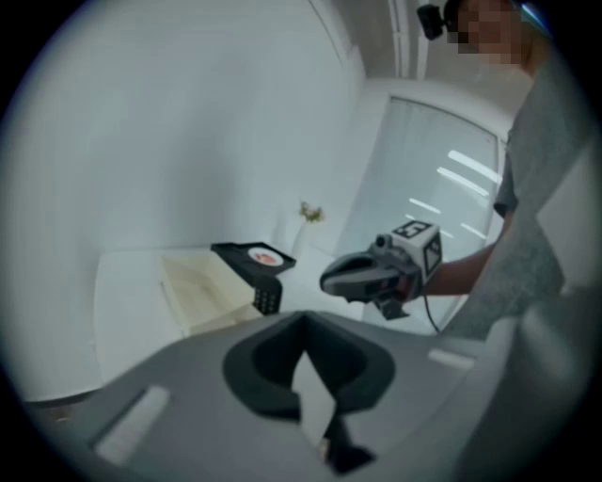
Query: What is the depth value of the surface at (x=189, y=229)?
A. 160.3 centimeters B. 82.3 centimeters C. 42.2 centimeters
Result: C. 42.2 centimeters
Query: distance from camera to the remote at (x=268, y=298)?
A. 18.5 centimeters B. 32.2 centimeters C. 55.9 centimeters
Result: A. 18.5 centimeters
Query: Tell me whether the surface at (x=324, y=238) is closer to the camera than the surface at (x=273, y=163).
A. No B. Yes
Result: A. No
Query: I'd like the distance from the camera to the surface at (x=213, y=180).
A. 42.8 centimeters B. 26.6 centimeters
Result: A. 42.8 centimeters
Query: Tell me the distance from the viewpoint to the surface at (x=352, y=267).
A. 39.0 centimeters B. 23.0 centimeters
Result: B. 23.0 centimeters
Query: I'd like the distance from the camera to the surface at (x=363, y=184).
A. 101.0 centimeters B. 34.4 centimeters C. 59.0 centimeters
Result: A. 101.0 centimeters
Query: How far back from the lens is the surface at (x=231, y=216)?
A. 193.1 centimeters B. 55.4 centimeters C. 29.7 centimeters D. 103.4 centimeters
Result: B. 55.4 centimeters
